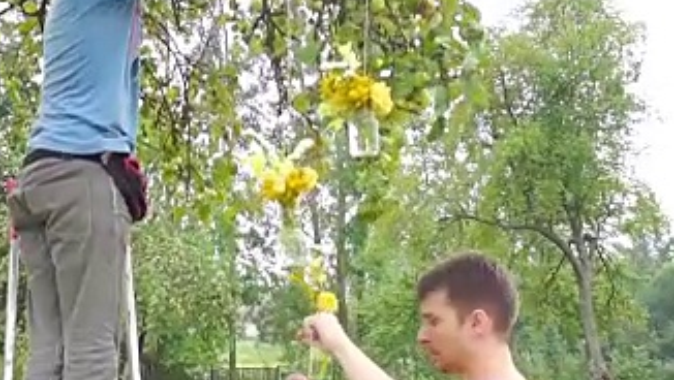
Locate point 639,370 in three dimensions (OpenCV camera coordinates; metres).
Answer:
(5.22, 3.12, 25.05)

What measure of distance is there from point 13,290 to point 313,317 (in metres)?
1.24

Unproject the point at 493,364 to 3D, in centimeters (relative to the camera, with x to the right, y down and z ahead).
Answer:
(26, 29, 241)

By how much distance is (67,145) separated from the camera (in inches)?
112

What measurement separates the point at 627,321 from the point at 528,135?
409 centimetres

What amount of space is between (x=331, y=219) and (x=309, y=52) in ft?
3.88

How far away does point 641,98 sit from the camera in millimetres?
22513

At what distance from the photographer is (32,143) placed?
289cm

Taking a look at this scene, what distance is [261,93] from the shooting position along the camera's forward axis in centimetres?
571

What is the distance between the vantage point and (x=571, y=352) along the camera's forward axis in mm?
24893

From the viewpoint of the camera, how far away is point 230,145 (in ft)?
19.2

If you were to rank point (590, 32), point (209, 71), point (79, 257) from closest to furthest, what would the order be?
point (79, 257) < point (209, 71) < point (590, 32)

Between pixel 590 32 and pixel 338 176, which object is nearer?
pixel 338 176

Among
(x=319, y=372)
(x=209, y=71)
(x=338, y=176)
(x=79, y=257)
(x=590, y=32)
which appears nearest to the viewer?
(x=319, y=372)

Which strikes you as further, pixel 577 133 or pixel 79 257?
pixel 577 133

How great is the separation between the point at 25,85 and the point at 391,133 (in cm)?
390

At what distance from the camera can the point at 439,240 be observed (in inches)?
860

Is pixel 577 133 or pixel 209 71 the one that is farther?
pixel 577 133

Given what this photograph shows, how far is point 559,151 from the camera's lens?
71.8 ft

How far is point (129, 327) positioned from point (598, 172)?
777 inches

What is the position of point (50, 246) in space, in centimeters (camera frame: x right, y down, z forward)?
(-57, 11, 284)

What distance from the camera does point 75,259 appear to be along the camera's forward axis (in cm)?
277

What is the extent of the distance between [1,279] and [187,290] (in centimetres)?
320
